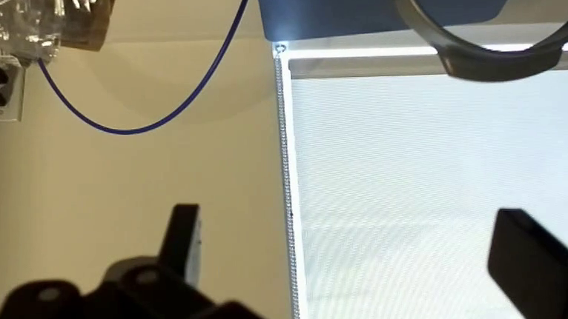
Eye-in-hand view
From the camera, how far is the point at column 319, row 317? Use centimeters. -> Estimated at 85.3 centimeters.
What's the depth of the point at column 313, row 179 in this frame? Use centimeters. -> Somewhere near 91.5 centimeters.
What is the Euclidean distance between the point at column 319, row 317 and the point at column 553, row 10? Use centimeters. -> Best guess: 66.0 centimeters.
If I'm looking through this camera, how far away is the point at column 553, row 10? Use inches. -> Close to 38.7 inches.
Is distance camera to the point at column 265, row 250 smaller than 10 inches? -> No.
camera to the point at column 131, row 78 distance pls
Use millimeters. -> Estimated at 871 millimeters.
